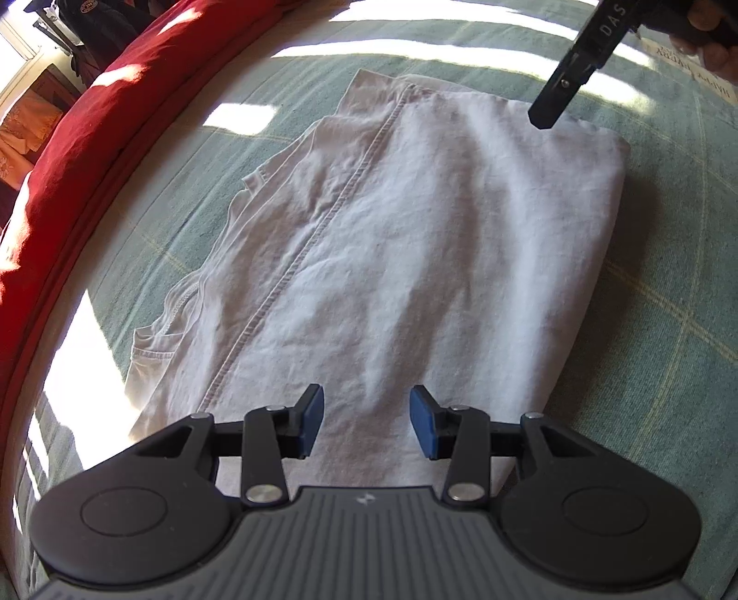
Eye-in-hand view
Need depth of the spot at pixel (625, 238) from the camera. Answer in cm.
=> 17.0
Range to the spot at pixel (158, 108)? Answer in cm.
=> 42.6
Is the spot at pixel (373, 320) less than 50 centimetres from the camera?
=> Yep.
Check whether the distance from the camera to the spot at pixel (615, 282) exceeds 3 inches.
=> Yep.
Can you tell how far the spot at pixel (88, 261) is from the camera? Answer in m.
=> 0.384
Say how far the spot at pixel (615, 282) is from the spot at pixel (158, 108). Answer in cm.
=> 64.4
